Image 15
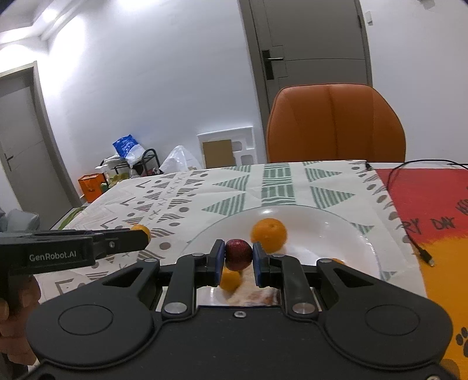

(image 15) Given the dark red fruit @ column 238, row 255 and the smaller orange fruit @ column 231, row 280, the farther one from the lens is the smaller orange fruit.
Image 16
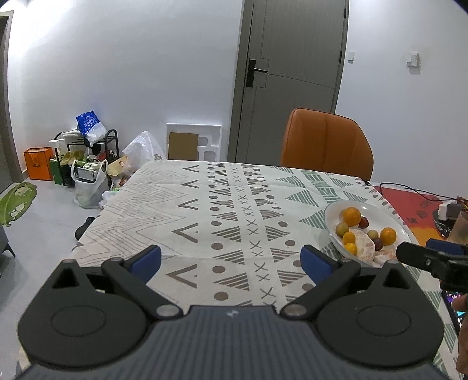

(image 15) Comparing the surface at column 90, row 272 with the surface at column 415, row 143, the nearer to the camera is the surface at column 90, row 272.
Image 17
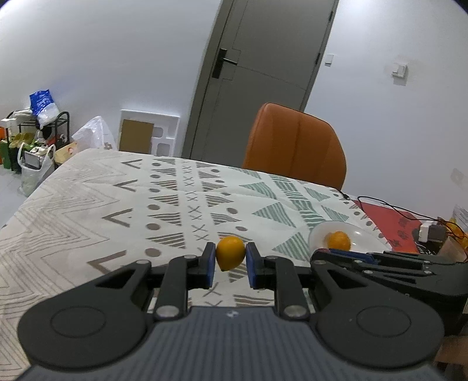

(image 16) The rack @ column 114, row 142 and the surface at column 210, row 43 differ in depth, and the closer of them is the surface at column 210, row 43.
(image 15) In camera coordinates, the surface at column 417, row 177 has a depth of 339 mm.
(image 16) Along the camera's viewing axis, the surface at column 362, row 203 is 425 mm out.
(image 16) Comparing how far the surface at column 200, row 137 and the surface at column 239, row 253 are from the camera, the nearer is the surface at column 239, row 253.
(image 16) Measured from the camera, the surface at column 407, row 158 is 890 mm away.
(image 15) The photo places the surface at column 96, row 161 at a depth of 2107 mm.
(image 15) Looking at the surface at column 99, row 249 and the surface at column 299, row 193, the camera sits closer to the surface at column 99, row 249.
